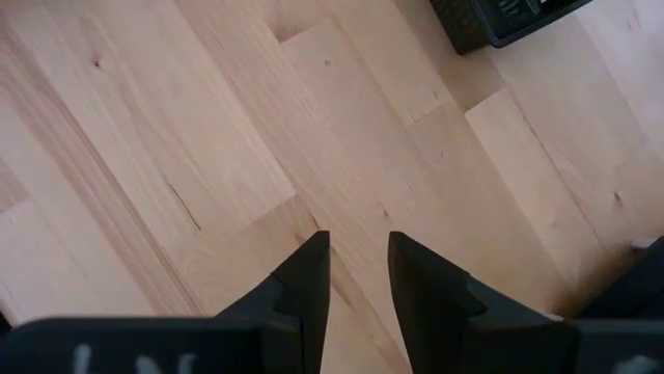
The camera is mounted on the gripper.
distance gripper fingertips→the black basket near (482, 22)? 18.1 centimetres
